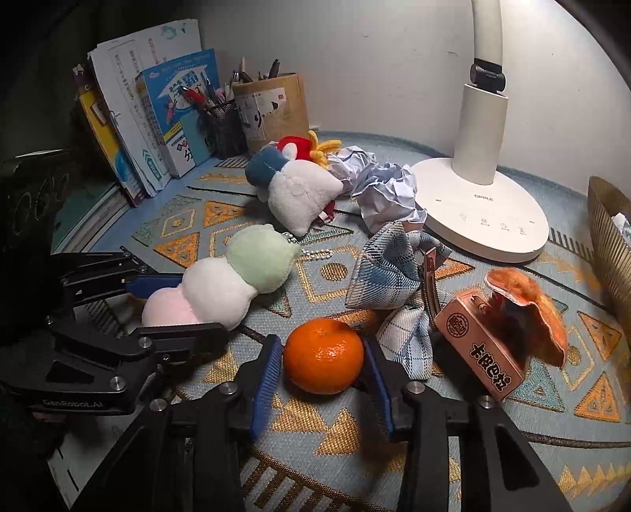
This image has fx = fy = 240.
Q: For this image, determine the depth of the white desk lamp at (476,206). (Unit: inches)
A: I'd say 6.9 in.
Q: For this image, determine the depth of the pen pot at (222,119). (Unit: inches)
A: I'd say 12.2 in.
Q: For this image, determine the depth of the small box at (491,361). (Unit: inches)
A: I'd say 3.4 in.
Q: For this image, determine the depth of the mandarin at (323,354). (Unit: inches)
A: I'd say 4.0 in.
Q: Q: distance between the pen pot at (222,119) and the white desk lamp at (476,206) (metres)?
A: About 0.377 m apart.
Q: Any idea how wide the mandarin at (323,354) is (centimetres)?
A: Maybe 3.8 cm.
